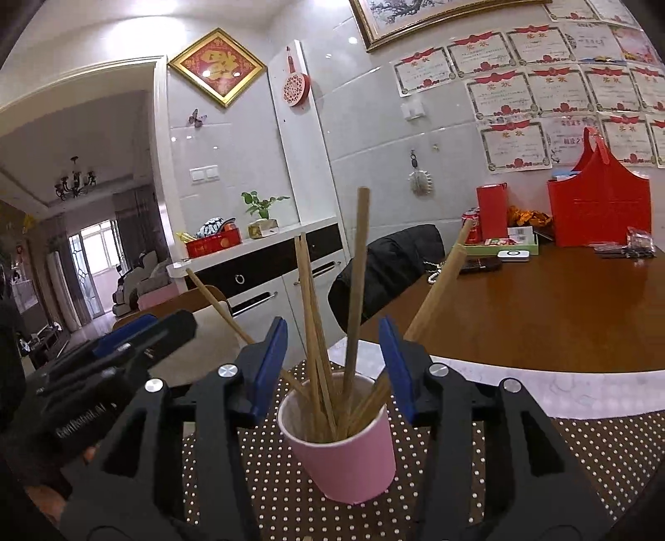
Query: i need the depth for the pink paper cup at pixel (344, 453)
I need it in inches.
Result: 5.1 inches.
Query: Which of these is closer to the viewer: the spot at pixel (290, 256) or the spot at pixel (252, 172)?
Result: The spot at pixel (290, 256).
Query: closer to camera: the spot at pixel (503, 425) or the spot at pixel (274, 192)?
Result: The spot at pixel (503, 425).
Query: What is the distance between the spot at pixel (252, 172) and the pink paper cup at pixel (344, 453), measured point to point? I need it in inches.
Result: 60.1 inches.
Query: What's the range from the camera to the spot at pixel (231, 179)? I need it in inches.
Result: 52.5 inches.
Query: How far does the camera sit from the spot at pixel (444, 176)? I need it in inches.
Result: 38.9 inches.
